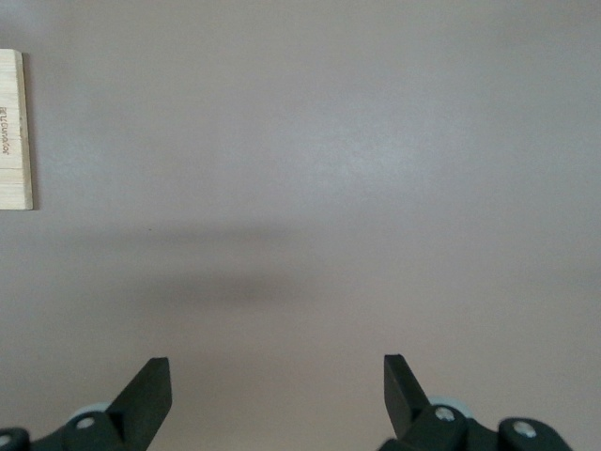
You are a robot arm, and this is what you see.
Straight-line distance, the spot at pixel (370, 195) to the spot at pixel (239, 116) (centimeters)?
23.7 cm

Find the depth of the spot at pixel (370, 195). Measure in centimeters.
57.3 cm

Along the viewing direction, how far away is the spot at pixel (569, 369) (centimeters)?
60.6 cm

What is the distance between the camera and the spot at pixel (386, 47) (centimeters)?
54.6 cm

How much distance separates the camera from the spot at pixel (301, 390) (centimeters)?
61.0 cm

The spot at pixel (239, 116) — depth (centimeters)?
55.8 cm

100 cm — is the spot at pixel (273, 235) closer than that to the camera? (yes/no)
yes

